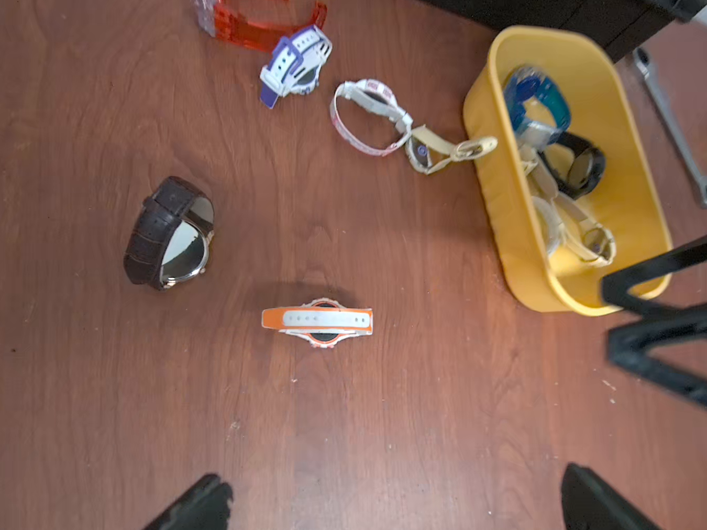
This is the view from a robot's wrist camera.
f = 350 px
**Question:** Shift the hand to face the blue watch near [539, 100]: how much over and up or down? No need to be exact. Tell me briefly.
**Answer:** Just 0.15 m to the right and 0.08 m up.

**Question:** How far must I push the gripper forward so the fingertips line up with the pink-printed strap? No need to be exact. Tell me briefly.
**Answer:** I'd say 0.28 m.

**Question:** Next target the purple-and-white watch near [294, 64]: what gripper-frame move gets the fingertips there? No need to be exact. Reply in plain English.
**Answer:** Roughly 0.08 m to the left, 0.10 m up and 0.24 m forward.

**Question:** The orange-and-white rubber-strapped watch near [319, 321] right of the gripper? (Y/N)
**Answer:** N

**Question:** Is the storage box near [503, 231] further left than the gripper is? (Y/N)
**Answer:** N

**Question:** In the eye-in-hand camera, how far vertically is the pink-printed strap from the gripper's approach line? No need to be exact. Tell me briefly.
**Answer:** Go 0.07 m up.

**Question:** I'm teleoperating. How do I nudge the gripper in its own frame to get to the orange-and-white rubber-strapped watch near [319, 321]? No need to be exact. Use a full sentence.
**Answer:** You'd move 0.05 m to the left, 0.04 m down and 0.13 m forward.

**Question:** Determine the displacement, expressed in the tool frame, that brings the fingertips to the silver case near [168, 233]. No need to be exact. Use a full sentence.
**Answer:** Move 0.13 m to the left, 0.02 m up and 0.12 m forward.

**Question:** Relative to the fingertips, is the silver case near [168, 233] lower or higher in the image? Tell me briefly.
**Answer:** The silver case near [168, 233] is higher in the image.

